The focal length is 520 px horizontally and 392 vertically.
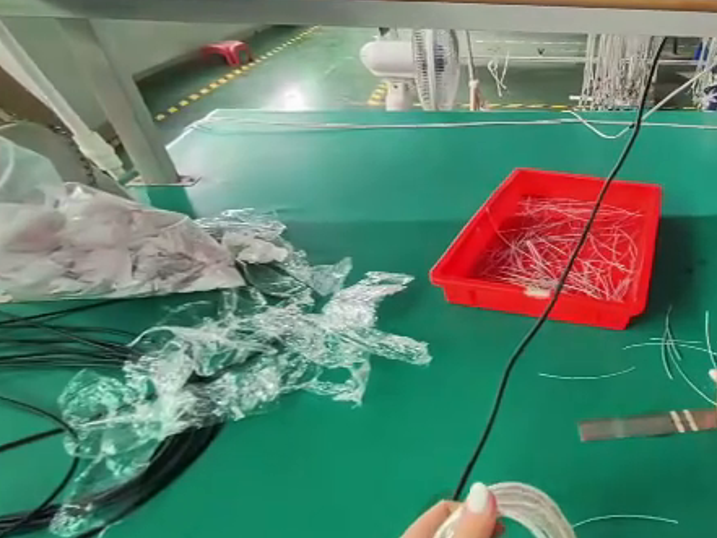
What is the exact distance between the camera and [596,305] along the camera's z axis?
22.41 inches

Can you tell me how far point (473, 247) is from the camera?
693 mm

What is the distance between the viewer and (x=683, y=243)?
67.7 cm

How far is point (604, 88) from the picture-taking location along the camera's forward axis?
2.311 metres

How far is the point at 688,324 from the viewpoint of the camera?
1.789 feet

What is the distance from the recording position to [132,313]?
29.20 inches

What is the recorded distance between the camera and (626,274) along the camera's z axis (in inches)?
25.11

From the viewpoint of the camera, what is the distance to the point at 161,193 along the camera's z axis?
1029mm

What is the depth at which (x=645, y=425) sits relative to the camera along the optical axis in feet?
1.534
